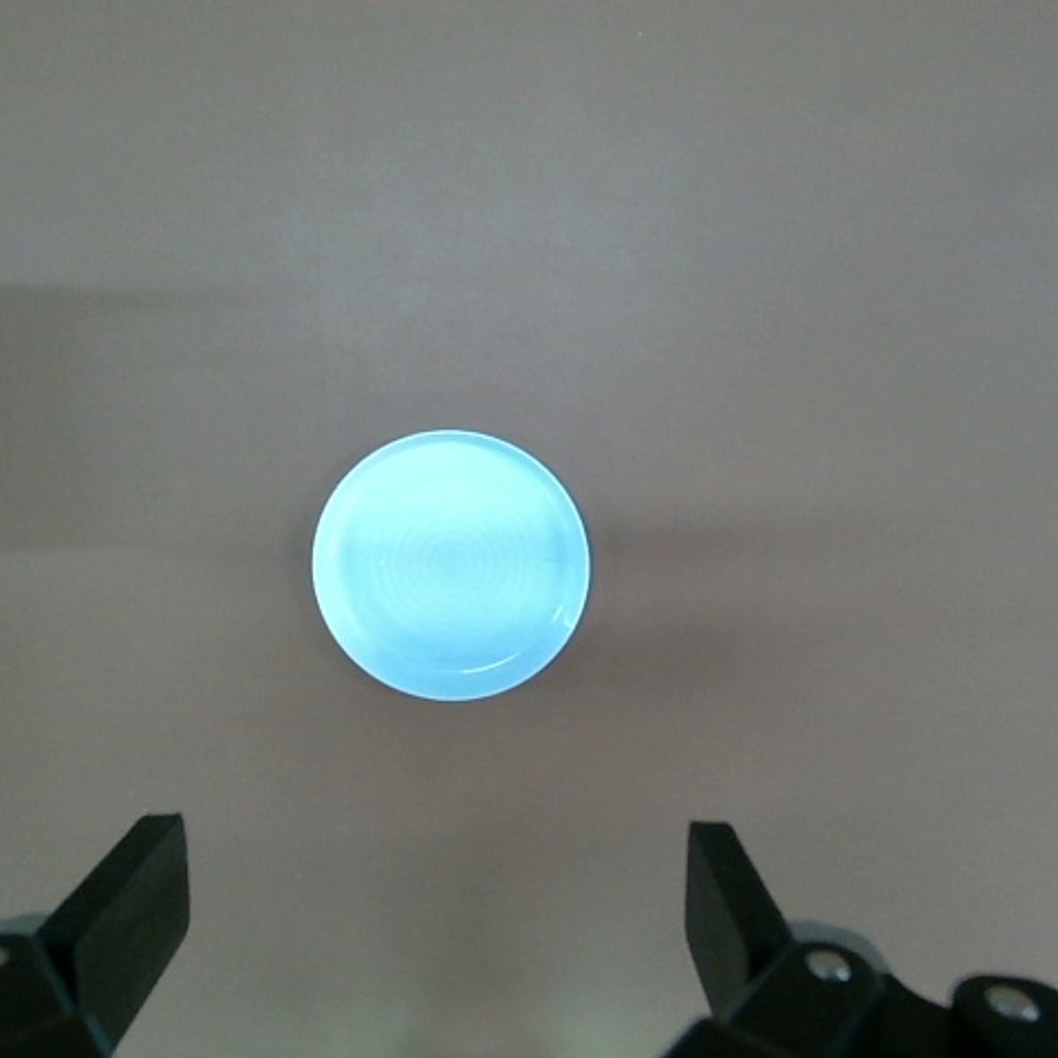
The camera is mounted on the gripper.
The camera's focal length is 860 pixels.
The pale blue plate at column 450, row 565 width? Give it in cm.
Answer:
Approximately 18.9 cm
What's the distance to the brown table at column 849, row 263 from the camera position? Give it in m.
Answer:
Approximately 0.549 m
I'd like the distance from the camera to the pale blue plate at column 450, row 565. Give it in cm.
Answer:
Approximately 58.6 cm
